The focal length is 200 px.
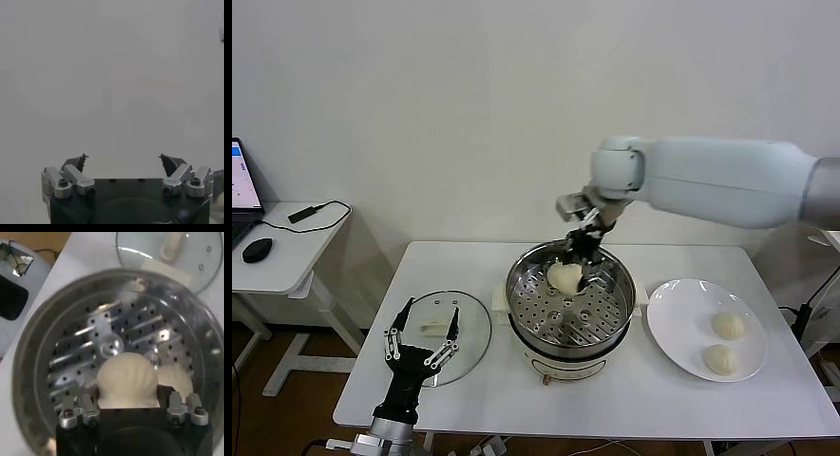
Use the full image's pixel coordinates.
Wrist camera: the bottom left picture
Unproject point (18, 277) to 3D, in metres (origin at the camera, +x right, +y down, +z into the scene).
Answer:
(-0.474, -0.335, 1.048)

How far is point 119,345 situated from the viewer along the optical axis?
335 mm

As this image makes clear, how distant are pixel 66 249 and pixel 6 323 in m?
0.644

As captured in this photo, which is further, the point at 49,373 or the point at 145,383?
the point at 49,373

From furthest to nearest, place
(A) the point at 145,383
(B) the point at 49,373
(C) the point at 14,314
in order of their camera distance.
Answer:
1. (C) the point at 14,314
2. (B) the point at 49,373
3. (A) the point at 145,383

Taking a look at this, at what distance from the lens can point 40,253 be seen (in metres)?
1.320

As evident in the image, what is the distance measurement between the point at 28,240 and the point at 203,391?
143.0 cm

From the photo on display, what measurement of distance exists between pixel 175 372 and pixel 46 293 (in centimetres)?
35.5

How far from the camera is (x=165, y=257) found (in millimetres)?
491

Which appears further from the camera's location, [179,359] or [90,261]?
[90,261]

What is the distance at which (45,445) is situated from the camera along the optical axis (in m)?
0.273

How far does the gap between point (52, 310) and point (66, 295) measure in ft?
0.101

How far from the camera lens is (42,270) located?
3.481ft

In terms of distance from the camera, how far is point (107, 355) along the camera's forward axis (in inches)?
13.15

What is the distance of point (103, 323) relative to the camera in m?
0.340

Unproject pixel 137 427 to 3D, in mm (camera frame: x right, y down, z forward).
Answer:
(18, 59, 138)

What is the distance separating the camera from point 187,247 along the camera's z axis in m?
0.513

